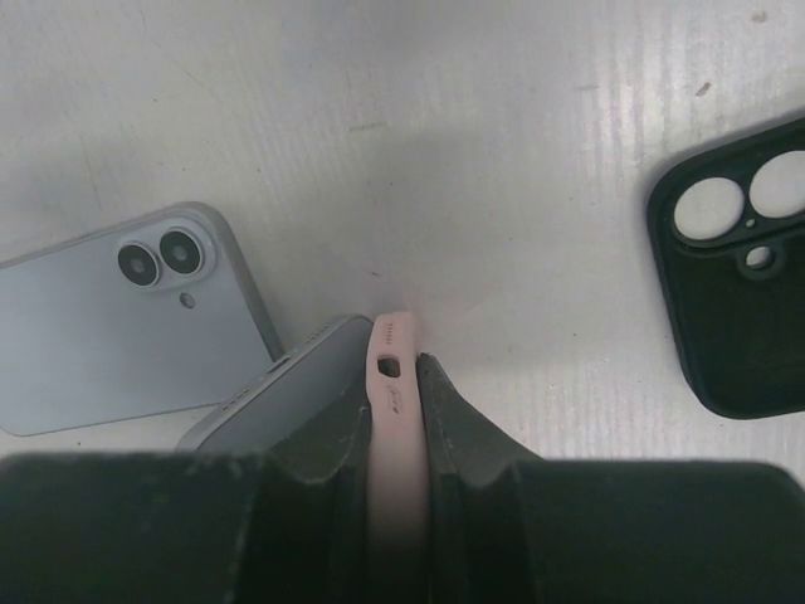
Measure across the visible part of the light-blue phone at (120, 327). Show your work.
Actual size ≈ 7.1 cm
Endpoints: (90, 234), (149, 414)
Size in pixels = √((149 − 90)² + (414 − 234)²) = 189 px
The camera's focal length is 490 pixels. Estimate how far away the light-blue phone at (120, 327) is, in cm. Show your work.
Depth = focal length × actual size / size in pixels = 490 × 7.1 / 189 = 18.4 cm
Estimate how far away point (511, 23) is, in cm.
11.8
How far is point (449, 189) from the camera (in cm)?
13.7
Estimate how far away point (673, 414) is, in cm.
15.1
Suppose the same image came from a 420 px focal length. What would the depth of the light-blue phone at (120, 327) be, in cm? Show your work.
Depth = focal length × actual size / size in pixels = 420 × 7.1 / 189 = 15.8 cm
